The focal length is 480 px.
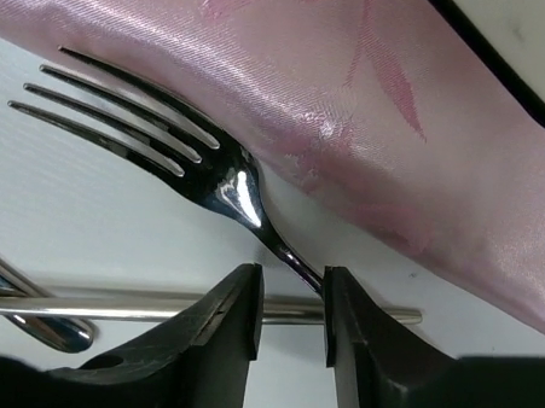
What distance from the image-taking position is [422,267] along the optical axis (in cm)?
15.1

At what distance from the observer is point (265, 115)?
4.52 inches

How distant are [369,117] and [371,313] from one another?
47 mm

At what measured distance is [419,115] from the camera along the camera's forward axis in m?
0.114

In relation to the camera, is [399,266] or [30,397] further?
[399,266]

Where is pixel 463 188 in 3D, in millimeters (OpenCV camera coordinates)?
(51, -4, 124)

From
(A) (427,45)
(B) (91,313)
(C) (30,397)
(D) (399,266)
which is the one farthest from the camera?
(B) (91,313)

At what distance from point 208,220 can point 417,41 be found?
0.256ft

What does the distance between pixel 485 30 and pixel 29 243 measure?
0.473 feet

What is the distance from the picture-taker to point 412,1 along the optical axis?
0.101 m

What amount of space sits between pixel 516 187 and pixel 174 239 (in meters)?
0.102

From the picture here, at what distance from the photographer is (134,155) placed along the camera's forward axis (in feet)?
0.438

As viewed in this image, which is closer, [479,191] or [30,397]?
[30,397]

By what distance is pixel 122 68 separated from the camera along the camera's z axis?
4.43 inches

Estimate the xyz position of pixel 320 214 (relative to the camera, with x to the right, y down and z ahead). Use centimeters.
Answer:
(1.5, 0.3, 14.1)

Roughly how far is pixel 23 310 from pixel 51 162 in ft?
0.211

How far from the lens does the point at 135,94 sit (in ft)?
0.403

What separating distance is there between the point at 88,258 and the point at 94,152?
0.042 metres

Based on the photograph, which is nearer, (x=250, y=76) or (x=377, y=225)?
(x=250, y=76)

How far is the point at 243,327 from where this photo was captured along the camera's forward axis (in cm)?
12.0

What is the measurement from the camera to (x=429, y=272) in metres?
0.152

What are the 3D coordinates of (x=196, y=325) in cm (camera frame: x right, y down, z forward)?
(-1.5, 2.4, 9.6)

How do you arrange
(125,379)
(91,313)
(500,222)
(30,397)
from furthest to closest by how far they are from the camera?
(91,313), (500,222), (125,379), (30,397)
